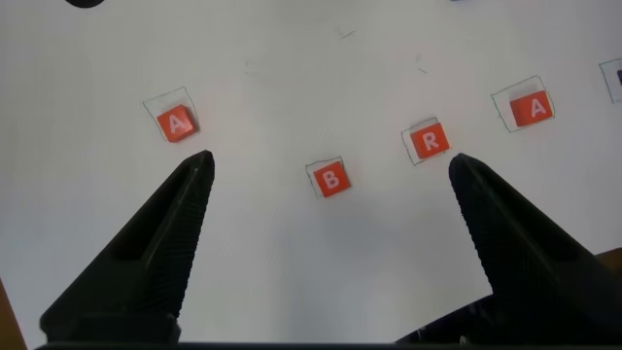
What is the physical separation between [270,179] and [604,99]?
1.231 feet

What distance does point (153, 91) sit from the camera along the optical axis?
0.339 metres

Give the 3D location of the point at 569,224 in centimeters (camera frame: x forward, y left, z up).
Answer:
(34.4, -29.3, -5.6)

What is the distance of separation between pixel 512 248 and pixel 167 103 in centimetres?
34.1

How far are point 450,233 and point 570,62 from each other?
22.9 centimetres

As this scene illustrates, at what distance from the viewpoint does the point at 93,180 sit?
1.119 ft

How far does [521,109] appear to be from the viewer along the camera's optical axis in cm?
32.8

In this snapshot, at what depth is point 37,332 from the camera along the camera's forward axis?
1.124 ft

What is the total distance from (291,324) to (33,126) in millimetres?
356

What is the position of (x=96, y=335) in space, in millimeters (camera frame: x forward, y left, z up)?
(61, 41, -32)

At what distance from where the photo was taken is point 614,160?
0.343m

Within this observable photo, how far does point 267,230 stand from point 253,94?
0.487ft

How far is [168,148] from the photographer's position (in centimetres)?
34.1

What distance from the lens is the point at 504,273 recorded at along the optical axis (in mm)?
90

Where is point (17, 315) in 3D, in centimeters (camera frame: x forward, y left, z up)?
(34.3, 31.6, -15.6)

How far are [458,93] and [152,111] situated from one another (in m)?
0.334

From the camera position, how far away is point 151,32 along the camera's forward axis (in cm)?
33.8

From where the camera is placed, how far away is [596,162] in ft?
1.124
